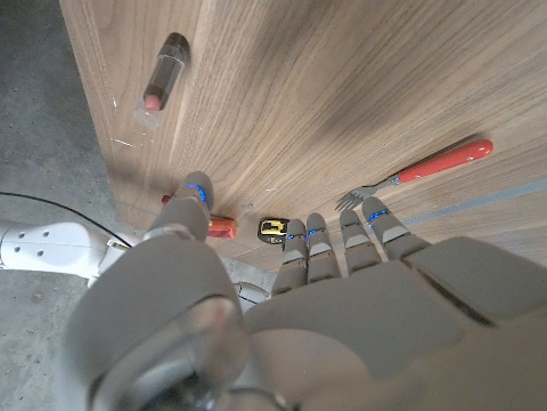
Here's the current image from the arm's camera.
Q: Need to know if the yellow-and-black tape measure seen at 269,230 is further from the camera than the lipstick seen at 165,71. (Y/N)
A: Y
Q: Give me the depth of the spot at pixel 189,72.
A: around 23.6 cm
Q: hey which is further back, the spot at pixel 127,199 or the spot at pixel 432,51
A: the spot at pixel 127,199
Q: Does the spot at pixel 520,55 appear closer to the camera than the spot at pixel 119,66 in this picture? (Y/N)
A: Y
Q: I'd like the distance from the camera to the spot at pixel 301,139.
A: around 28.9 cm
